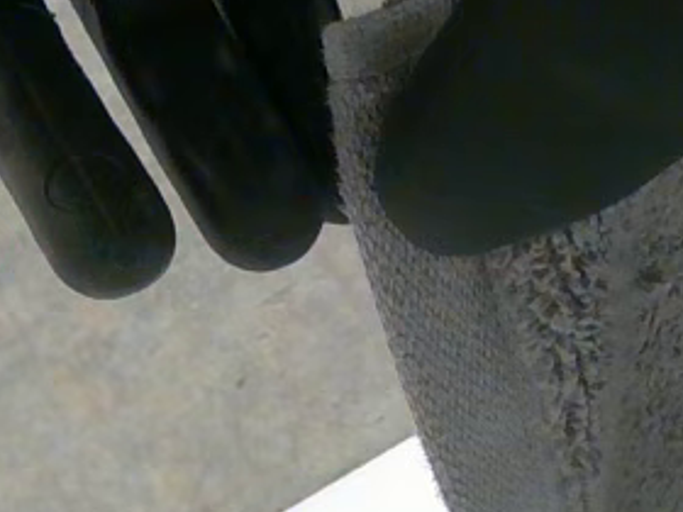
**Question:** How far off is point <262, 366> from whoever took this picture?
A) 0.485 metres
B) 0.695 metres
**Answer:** B

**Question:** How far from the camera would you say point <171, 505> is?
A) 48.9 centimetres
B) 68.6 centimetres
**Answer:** B

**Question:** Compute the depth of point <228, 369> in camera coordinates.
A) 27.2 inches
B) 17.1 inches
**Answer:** A

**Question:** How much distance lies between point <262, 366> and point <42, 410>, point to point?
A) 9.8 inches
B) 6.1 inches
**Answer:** B

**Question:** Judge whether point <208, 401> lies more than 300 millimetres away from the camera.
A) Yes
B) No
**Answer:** A

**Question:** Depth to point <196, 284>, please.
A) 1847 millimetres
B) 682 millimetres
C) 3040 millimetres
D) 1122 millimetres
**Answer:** B

